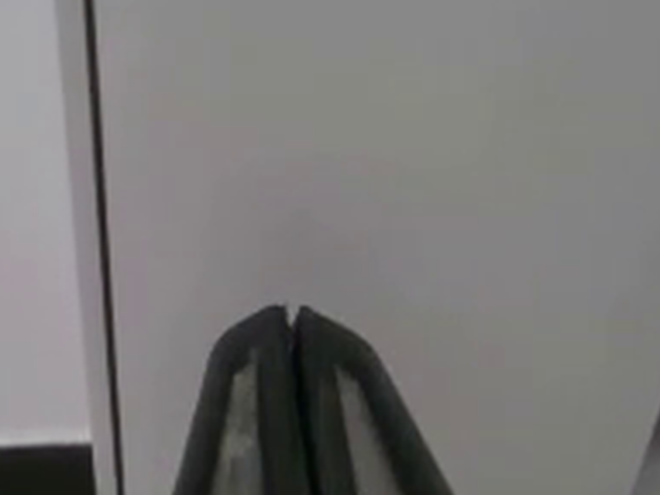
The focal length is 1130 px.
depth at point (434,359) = 0.445 m
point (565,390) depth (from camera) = 0.467 m
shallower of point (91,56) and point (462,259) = point (91,56)
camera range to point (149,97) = 0.362 m
